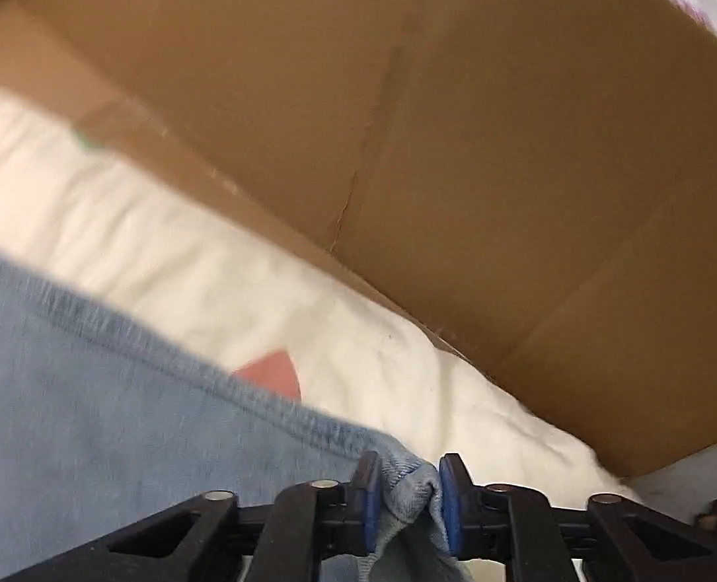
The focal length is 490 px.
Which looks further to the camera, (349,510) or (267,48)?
(267,48)

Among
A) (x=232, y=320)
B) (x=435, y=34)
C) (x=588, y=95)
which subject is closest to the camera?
(x=588, y=95)

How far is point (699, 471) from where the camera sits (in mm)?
182

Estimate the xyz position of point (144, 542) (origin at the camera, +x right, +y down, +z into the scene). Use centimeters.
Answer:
(-3.8, 4.1, 7.0)

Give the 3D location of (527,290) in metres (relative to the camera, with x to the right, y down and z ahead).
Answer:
(0.071, -0.001, 0.200)

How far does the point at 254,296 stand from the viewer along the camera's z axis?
0.709 ft

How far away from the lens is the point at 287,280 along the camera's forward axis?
8.90 inches

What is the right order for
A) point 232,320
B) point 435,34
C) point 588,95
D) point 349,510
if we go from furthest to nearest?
point 232,320 > point 435,34 > point 588,95 > point 349,510

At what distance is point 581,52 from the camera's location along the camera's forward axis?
0.138 m

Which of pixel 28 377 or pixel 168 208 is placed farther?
pixel 168 208

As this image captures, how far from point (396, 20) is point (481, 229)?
3.81 inches

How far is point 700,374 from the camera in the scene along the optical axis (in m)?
0.160

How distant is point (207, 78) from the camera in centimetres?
27.5

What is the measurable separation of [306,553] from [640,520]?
0.192ft

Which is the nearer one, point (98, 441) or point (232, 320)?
point (98, 441)

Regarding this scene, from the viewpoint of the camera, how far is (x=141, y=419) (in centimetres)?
15.9

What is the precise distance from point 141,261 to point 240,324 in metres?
0.057

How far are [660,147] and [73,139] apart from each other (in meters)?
0.286

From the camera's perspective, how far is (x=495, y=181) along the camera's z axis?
18.7cm

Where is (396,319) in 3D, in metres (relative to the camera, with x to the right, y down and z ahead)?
(0.017, 0.013, 0.224)

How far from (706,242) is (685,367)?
56 mm

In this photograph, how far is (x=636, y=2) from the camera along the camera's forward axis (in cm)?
11.6
